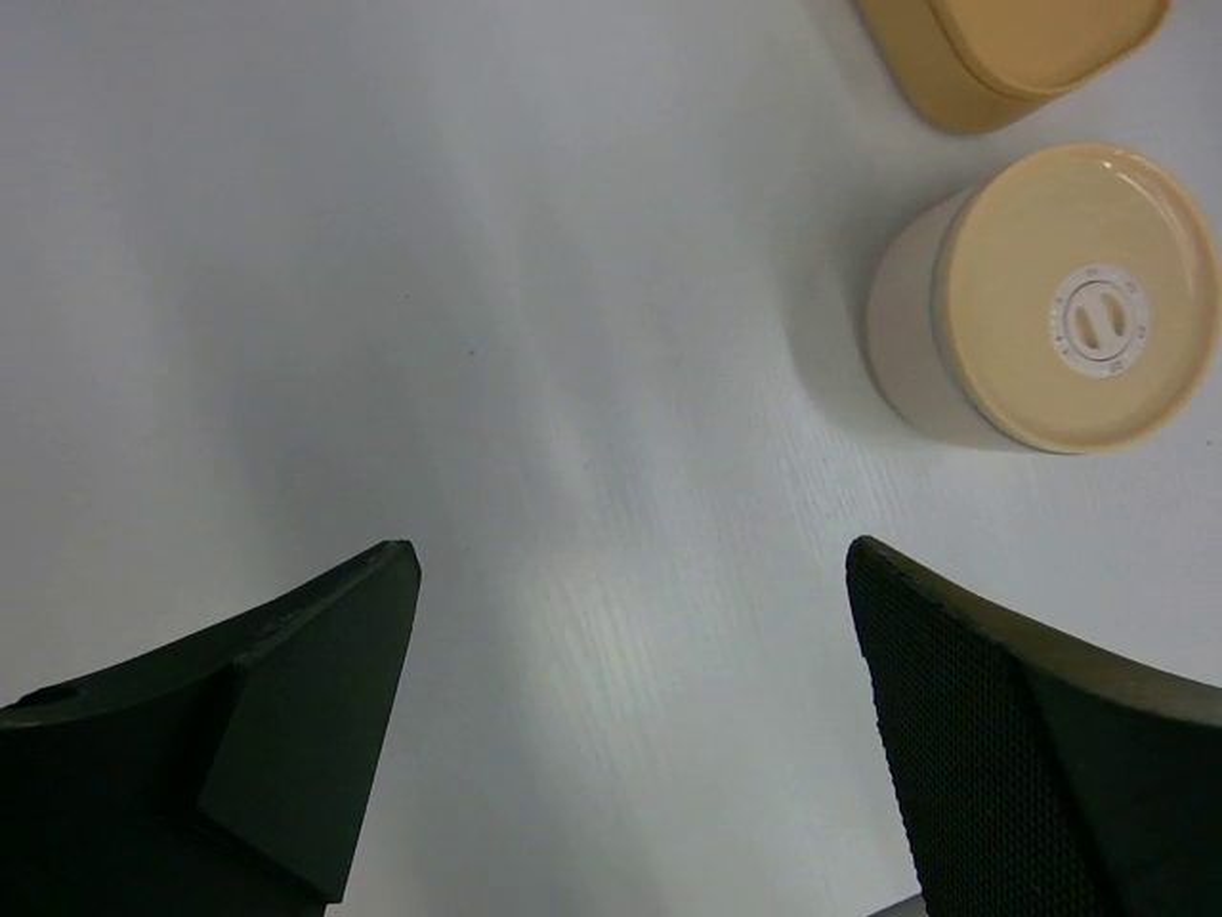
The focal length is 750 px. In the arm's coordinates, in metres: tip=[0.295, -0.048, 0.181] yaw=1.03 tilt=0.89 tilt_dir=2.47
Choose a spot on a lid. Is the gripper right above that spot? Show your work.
Lid: pixel (1079, 268)
Where the gripper would land: (571, 507)
Error right in the picture ≈ 0.186 m
Error up in the picture ≈ 0.090 m
Picture right, in the arm's axes = (cos(yaw), sin(yaw)) = (cos(1.03), sin(1.03)) = (0.515, 0.857)
Picture up, in the arm's axes = (-sin(yaw), cos(yaw)) = (-0.857, 0.515)
Move = error right × picture right + error up × picture up = 0.186 × (0.515, 0.857) + 0.090 × (-0.857, 0.515) = (0.019, 0.206) m
Target = tip + move = (0.295, -0.048) + (0.019, 0.206) = (0.314, 0.158) m
Length of the move = √(0.019² + 0.206²) = 0.207 m
Lined up (within 0.02 m)? 0.207 ≥ 0.02, so no
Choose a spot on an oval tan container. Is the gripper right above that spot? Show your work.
Oval tan container: pixel (978, 65)
Where the gripper would land: (571, 507)
Error right in the picture ≈ 0.155 m
Error up in the picture ≈ 0.171 m
Picture right, in the arm's axes = (cos(yaw), sin(yaw)) = (cos(1.03), sin(1.03)) = (0.515, 0.857)
Picture up, in the arm's axes = (-sin(yaw), cos(yaw)) = (-0.857, 0.515)
Move = error right × picture right + error up × picture up = 0.155 × (0.515, 0.857) + 0.171 × (-0.857, 0.515) = (-0.067, 0.221) m
Target = tip + move = (0.295, -0.048) + (-0.067, 0.221) = (0.228, 0.173) m
Length of the move = √((-0.067)² + 0.221²) = 0.231 m
Lined up (within 0.02 m)? 0.231 ≥ 0.02, so no
